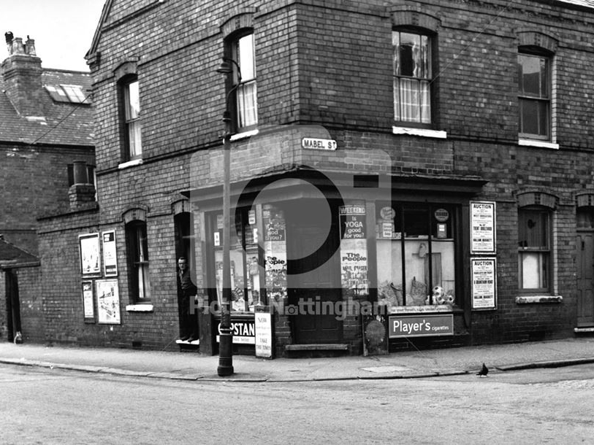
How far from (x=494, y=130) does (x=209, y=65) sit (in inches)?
249

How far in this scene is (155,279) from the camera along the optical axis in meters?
18.3

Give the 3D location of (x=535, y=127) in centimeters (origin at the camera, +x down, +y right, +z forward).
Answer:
(-217, 542, 1747)

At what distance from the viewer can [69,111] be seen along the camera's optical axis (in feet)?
101

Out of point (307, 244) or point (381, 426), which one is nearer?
point (381, 426)

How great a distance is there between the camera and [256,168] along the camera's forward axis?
49.9 ft

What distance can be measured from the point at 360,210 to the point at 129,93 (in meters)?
7.60

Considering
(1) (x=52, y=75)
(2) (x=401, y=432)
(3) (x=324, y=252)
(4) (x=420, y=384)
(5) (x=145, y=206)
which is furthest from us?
(1) (x=52, y=75)

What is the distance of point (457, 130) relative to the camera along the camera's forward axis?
52.7ft

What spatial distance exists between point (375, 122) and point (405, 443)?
8.80 metres

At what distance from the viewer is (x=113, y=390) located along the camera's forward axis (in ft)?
39.0

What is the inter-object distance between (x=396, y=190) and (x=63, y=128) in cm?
1830

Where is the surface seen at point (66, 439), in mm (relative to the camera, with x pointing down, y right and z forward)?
(2244, -2383, 7887)

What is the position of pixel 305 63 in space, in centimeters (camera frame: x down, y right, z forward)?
(-299, 16, 1439)

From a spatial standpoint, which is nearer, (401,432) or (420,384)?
(401,432)

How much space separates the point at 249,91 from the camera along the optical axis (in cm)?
1577

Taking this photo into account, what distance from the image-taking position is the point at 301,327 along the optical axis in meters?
15.0

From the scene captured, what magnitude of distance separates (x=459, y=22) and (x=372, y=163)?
374cm

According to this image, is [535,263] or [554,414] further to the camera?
[535,263]

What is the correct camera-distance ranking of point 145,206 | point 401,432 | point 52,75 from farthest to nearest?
point 52,75 > point 145,206 > point 401,432

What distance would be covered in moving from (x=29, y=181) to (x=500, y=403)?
22.6 meters

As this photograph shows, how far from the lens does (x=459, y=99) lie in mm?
16122

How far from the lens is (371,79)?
49.7 ft
